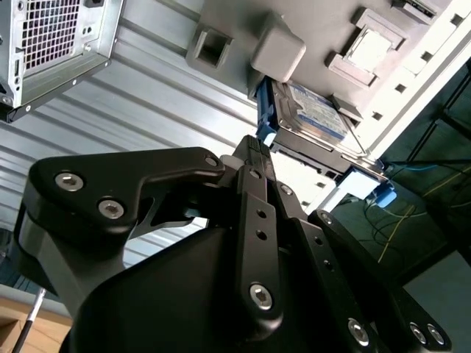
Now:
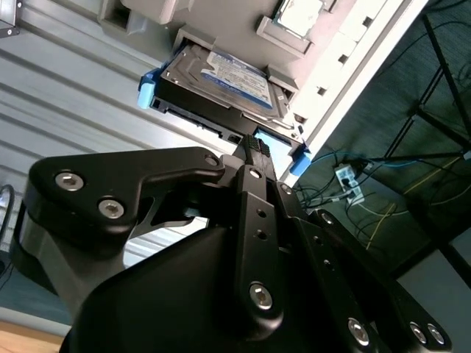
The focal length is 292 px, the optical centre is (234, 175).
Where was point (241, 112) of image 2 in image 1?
[340, 153]
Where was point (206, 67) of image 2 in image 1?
[297, 106]
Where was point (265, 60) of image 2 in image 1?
[330, 89]
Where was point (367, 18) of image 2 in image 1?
[426, 52]
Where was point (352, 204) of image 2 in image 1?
[371, 205]
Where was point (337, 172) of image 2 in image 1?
hidden
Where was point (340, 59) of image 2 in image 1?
[397, 88]
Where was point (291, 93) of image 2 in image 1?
[357, 122]
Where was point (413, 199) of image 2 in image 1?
[433, 201]
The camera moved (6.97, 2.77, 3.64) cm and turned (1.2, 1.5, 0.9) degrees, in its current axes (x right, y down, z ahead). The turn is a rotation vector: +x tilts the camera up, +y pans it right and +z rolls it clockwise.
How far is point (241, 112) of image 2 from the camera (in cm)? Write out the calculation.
Match in image 1: (340, 153)
Lens distortion: small
With the camera's turn undone = (340, 153) rotated by (-1.2, -1.5, -0.9) degrees = (331, 158)
Parallax in x = 331 − 241 = 90 px
Pixels from centre = 331 − 234 = 97 px
Depth = (focal length × move right − pixels from centre × move ahead) / parallax = (292 × 6.97 − 97 × 3.64) / 90 = (2035.24 − 353.08) / 90 = 1682.16 / 90 = 18.7 cm
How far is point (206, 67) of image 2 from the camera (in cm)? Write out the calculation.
Match in image 1: (297, 106)
Lens distortion: small
With the camera's turn undone = (297, 106) rotated by (-1.2, -1.5, -0.9) degrees = (288, 112)
Parallax in x = 288 − 206 = 82 px
Pixels from centre = 288 − 234 = 54 px
Depth = (focal length × move right − pixels from centre × move ahead) / parallax = (292 × 6.97 − 54 × 3.64) / 82 = (2035.24 − 196.56) / 82 = 1838.68 / 82 = 22.4 cm
